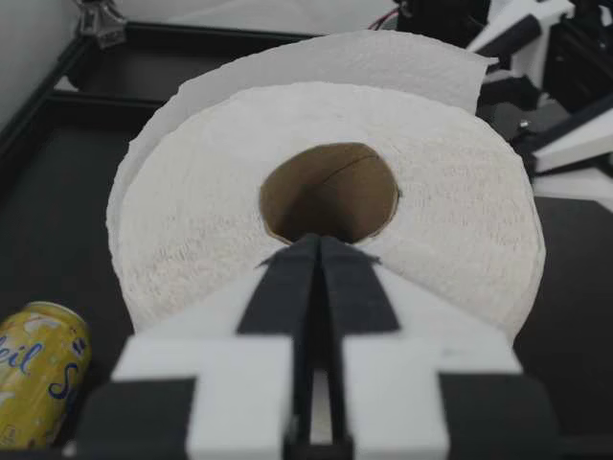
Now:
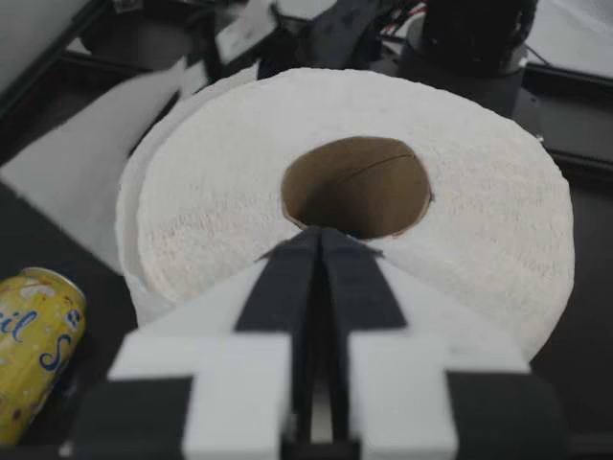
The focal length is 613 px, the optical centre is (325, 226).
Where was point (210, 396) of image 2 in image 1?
on the gripper
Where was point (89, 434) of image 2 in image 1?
on the gripper
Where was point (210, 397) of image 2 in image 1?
on the gripper
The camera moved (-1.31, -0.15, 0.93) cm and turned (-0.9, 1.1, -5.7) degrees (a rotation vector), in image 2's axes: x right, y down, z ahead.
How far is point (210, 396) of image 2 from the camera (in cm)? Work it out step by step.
In image 1: it moves with the camera, so can't triangulate
Estimated depth ~ 6.1 cm
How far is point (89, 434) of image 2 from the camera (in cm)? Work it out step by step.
In image 1: it moves with the camera, so can't triangulate
Estimated depth ~ 5.8 cm
